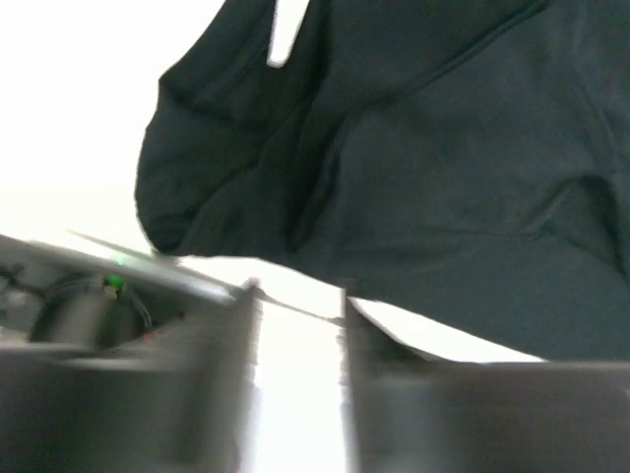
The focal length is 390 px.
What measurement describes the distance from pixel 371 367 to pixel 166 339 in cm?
4.6

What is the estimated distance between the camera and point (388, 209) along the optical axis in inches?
10.83

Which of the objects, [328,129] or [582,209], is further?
[582,209]

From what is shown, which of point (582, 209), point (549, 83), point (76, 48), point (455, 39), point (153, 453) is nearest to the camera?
point (153, 453)

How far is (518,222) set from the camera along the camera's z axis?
0.31 meters

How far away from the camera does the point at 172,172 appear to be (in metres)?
0.22

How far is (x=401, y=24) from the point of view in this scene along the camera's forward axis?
20.6 cm

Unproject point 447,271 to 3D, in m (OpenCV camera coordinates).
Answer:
(0.113, 0.027, 0.325)

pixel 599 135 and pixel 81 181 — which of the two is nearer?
pixel 81 181

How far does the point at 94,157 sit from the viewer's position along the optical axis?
0.21 metres

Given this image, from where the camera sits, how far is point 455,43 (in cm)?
21.7

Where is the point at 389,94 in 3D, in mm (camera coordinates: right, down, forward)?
(45, -86, 227)

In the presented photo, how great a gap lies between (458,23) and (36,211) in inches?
10.31

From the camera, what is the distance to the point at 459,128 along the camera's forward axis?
0.820 ft

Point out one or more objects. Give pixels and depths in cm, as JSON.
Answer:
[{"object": "small white label", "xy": [285, 34], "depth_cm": 19.7}]

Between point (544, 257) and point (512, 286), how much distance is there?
1.48 inches

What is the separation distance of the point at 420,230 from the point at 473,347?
0.18 meters

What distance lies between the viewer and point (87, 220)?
23.1cm
